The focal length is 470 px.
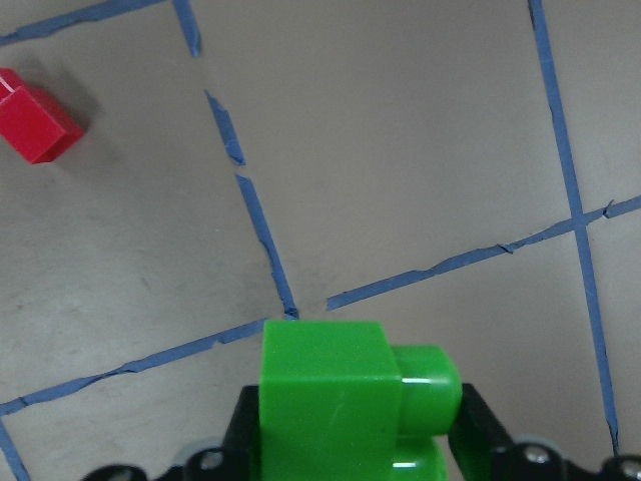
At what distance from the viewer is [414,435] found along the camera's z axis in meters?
0.132

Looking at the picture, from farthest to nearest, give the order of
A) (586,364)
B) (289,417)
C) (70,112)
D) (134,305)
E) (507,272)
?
(586,364) > (507,272) > (134,305) > (70,112) > (289,417)

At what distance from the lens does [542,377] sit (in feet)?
1.288

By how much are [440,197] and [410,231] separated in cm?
3.4

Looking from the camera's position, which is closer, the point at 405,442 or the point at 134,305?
the point at 405,442

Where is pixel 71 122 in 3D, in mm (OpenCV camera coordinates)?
(-165, -78, 306)

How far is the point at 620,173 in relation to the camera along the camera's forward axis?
0.365 metres

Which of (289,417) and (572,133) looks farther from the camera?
(572,133)

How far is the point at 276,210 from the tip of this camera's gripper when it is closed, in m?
0.201

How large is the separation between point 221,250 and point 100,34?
16.3 cm

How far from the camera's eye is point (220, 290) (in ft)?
1.137

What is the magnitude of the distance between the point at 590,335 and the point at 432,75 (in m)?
0.252

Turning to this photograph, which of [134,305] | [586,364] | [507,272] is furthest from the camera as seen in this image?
[586,364]

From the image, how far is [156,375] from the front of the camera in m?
0.354

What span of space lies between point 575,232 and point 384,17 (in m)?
0.222

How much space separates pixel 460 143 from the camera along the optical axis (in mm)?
346

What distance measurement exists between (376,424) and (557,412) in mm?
352

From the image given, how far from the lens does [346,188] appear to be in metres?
0.343

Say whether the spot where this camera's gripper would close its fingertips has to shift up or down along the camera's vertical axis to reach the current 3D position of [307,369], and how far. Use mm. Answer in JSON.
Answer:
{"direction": "up", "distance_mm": 25}

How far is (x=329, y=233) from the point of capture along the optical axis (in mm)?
348

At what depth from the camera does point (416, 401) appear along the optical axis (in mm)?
127

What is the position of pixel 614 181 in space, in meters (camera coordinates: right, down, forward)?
(0.230, -0.046, 0.366)

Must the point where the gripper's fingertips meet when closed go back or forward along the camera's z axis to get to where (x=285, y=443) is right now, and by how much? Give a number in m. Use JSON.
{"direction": "back", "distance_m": 0.039}

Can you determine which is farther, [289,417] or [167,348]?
[167,348]

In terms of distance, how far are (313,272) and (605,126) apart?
0.820 ft

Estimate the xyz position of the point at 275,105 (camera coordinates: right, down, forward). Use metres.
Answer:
(-0.033, -0.094, 0.325)

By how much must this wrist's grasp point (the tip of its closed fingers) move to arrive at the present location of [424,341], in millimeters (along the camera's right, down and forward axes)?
(70, 23, 214)
